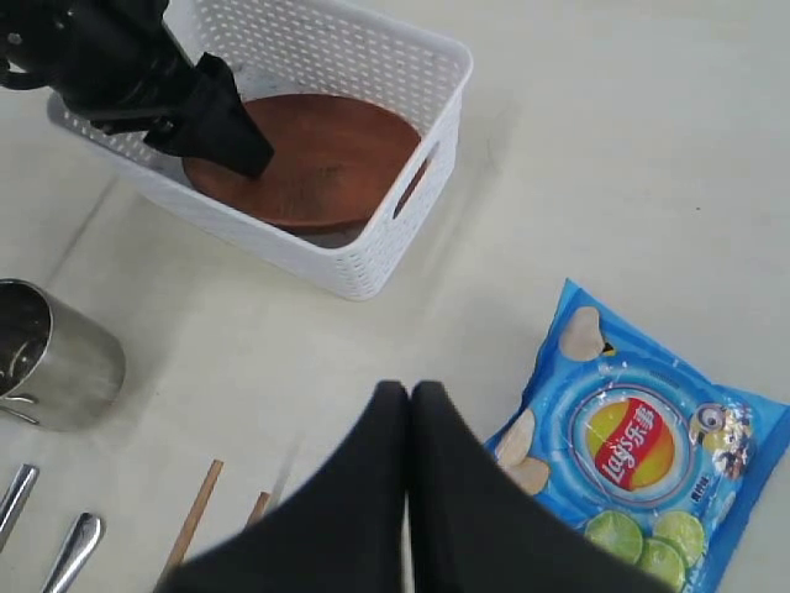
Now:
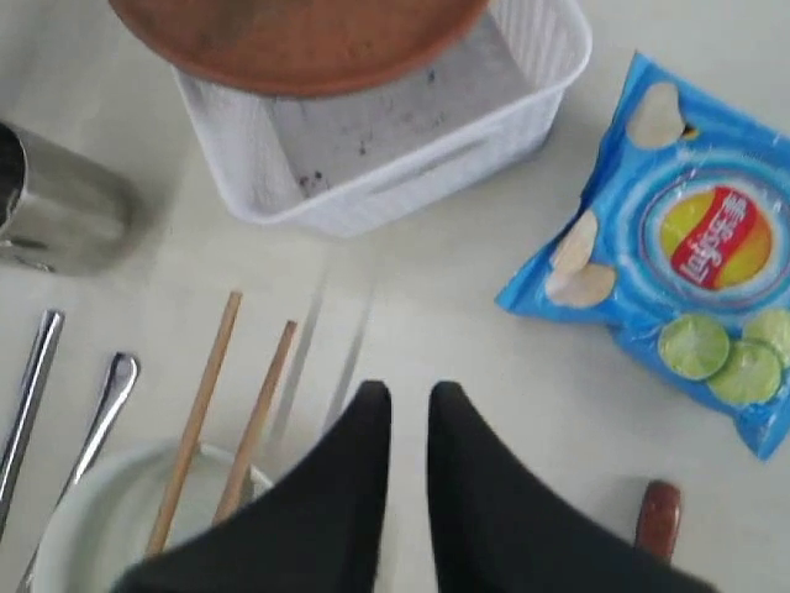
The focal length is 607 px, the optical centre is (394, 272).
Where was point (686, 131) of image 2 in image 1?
[606, 349]
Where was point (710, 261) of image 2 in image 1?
[626, 463]
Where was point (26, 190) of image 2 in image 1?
[46, 352]
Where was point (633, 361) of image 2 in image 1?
hidden
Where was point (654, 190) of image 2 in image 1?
[581, 397]
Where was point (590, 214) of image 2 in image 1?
[529, 412]
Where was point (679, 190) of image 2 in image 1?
[600, 398]
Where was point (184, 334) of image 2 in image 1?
[153, 496]
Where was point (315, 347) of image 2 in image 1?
hidden
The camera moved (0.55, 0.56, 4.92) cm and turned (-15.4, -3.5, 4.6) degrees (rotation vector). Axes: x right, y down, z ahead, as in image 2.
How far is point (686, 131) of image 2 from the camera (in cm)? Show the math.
In image 1: (606, 349)
Lens distortion: small
With the camera's turn undone = (606, 349) rotated by (15.4, 3.5, -4.6) degrees = (649, 165)
Disparity in x = 649 - 686 = -37 px
Pixels from centre = 649 - 394 = 255 px
Depth = (focal length * move right - pixels from centre * move ahead) / disparity = (607 * 0.55 - 255 * 4.92) / (-37) = (333.85 - 1254.6) / (-37) = -920.75 / (-37) = 24.9 cm
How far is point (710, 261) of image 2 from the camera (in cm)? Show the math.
In image 1: (626, 463)
Lens distortion: small
With the camera's turn undone = (626, 463) rotated by (15.4, 3.5, -4.6) degrees = (667, 277)
Disparity in x = 667 - 710 = -43 px
Pixels from centre = 667 - 394 = 273 px
Depth = (focal length * move right - pixels from centre * move ahead) / disparity = (607 * 0.55 - 273 * 4.92) / (-43) = (333.85 - 1343.16) / (-43) = -1009.31 / (-43) = 23.5 cm
